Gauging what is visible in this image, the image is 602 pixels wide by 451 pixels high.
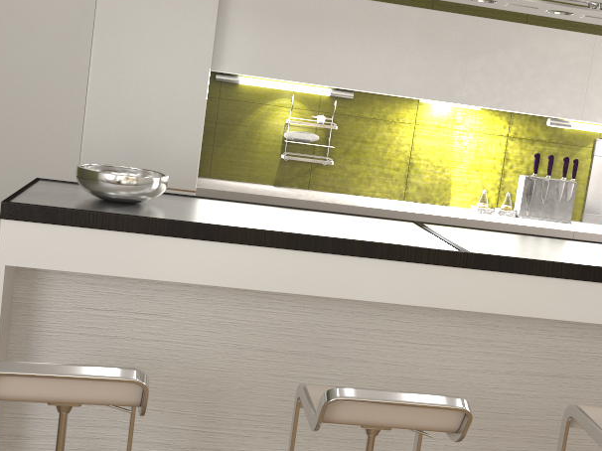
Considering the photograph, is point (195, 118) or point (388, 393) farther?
point (195, 118)

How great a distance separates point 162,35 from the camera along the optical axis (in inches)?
156

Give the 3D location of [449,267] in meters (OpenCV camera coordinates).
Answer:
(0.49, 0.14, 2.89)

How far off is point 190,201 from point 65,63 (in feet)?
3.66

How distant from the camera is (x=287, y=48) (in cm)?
417

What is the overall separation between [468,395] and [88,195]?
153 centimetres

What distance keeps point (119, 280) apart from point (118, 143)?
3.96 feet

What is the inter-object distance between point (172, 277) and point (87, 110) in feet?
4.86

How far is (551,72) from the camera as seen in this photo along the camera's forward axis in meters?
4.36

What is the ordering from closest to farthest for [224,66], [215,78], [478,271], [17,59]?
1. [478,271]
2. [17,59]
3. [224,66]
4. [215,78]

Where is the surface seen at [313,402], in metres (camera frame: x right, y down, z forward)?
(0.03, 0.49, 2.43)

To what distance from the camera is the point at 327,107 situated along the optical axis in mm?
4574

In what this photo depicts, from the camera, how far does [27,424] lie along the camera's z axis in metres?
2.99

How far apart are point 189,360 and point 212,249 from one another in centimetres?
47

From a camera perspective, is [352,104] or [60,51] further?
[352,104]

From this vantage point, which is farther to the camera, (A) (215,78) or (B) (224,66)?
(A) (215,78)

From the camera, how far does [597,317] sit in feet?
9.80

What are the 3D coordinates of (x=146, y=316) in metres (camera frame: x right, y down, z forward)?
(-0.52, 0.31, 2.99)

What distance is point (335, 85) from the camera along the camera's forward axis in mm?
4225

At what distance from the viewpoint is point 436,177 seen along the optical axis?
15.5 ft

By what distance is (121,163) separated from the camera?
4.02 meters

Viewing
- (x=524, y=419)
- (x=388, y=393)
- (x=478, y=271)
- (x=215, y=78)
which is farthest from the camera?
(x=215, y=78)

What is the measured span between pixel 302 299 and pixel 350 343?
235mm
